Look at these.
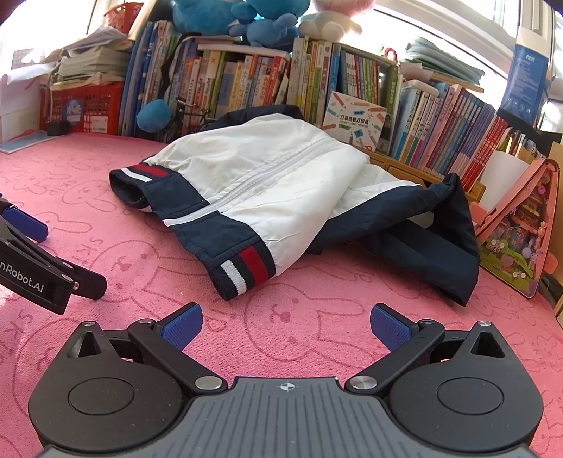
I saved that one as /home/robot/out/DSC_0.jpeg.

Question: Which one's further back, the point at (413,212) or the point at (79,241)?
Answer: The point at (413,212).

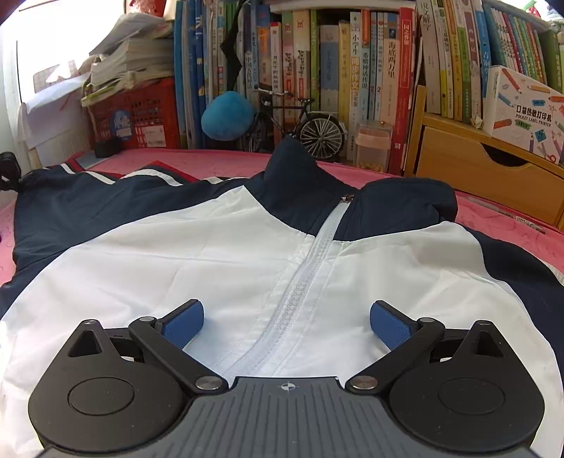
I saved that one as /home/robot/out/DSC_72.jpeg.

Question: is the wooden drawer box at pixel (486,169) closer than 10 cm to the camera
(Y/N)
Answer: N.

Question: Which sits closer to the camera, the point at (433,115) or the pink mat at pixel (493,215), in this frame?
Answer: The pink mat at pixel (493,215).

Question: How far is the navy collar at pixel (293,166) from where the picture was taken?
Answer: 23.5 cm.

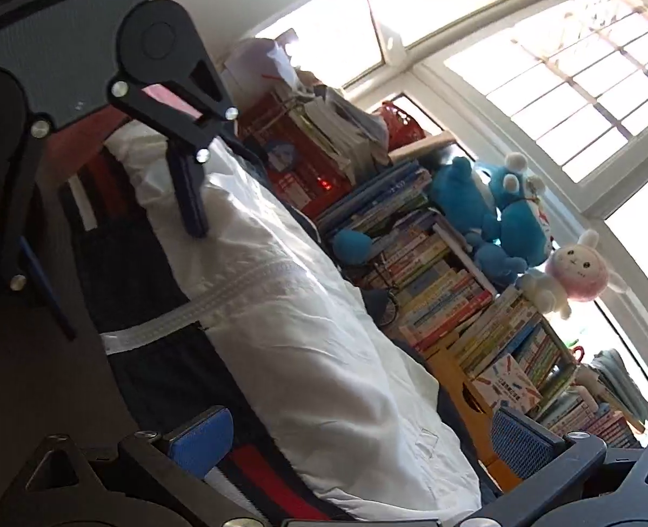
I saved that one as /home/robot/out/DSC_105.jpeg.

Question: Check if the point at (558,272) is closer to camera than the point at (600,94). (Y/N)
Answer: Y.

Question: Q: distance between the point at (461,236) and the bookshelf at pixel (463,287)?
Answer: 11.1 cm.

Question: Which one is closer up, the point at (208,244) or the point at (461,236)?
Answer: The point at (208,244).

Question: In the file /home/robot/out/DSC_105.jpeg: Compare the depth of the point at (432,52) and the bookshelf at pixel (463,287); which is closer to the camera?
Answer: The bookshelf at pixel (463,287).

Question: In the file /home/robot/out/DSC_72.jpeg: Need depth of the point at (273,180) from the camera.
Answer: 23.2 cm.

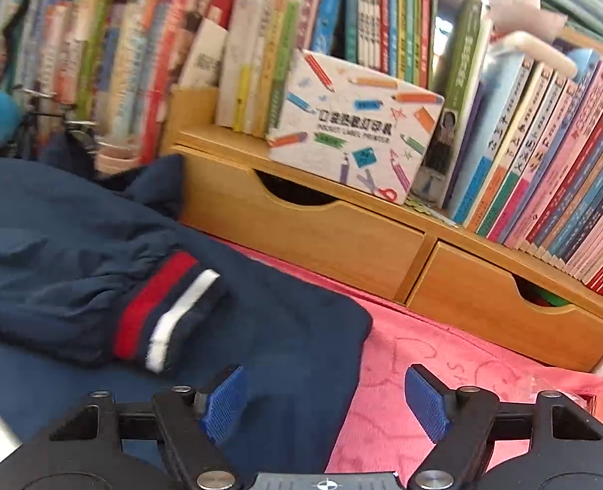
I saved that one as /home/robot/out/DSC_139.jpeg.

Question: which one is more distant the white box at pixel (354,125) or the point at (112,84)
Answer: The point at (112,84).

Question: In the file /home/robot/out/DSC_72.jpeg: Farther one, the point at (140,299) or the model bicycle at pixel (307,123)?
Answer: The model bicycle at pixel (307,123).

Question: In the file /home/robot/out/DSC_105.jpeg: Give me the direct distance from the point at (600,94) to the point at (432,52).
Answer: 61.7 cm.

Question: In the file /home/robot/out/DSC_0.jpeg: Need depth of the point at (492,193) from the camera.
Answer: 44.4 cm.

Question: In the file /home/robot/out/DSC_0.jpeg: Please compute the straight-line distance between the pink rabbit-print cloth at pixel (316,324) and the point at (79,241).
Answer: 22.7 cm.

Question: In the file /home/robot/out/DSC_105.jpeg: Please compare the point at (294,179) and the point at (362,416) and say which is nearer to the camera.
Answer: The point at (362,416).

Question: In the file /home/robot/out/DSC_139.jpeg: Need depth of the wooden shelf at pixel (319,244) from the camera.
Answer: 31.3 cm.

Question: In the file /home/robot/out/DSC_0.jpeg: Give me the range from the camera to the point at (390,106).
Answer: 49.4 cm.

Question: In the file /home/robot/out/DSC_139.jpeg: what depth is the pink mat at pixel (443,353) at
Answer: 28.2 cm.

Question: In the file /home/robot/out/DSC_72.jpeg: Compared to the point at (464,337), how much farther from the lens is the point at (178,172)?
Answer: 22.2 cm.

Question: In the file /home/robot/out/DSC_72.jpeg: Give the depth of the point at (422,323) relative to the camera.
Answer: 8.7 cm.

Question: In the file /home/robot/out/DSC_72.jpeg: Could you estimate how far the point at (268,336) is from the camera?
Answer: 12.9 cm.

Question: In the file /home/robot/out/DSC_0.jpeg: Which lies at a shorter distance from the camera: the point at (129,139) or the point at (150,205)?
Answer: The point at (150,205).

